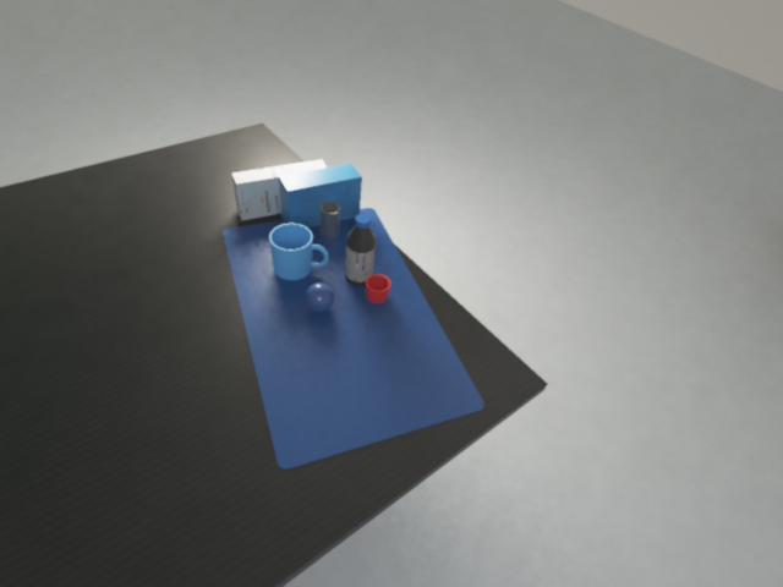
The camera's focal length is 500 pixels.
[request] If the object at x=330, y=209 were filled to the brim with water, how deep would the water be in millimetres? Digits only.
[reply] 68
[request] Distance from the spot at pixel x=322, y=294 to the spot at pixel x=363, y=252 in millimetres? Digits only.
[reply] 121
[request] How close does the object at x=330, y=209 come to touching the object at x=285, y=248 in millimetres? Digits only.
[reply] 83
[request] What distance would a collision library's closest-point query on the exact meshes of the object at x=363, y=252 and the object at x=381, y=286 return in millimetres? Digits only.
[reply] 10
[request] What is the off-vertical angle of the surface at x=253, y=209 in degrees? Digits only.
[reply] 0
